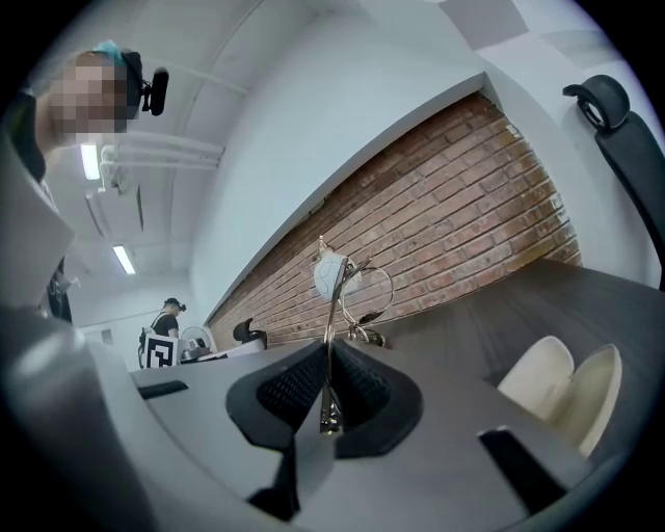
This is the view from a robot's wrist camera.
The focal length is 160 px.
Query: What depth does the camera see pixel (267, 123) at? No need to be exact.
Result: 860 mm
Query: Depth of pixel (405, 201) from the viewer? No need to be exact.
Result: 593 mm
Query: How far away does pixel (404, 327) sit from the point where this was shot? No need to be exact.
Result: 532 mm
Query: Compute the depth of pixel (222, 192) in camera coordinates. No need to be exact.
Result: 1327 mm
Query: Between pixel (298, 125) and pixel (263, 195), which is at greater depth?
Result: pixel (263, 195)
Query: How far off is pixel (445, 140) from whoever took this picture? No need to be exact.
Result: 459 mm
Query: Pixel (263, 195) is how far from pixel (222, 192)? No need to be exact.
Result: 833 mm
